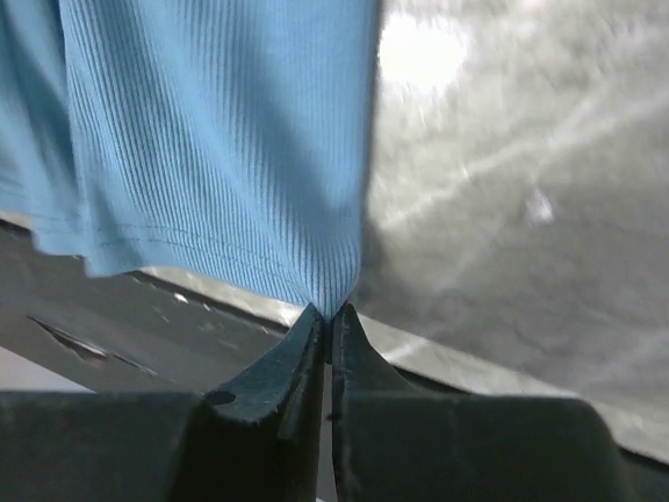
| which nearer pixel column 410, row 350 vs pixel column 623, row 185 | Pixel column 623, row 185 |
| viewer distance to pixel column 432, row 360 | 15.3 centimeters |
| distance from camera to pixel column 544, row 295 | 12.1 centimeters |
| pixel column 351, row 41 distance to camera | 10.5 centimeters |
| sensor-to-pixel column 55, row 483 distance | 3.0 centimeters |
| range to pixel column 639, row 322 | 11.3 centimeters |
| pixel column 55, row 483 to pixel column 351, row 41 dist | 10.0 centimeters |
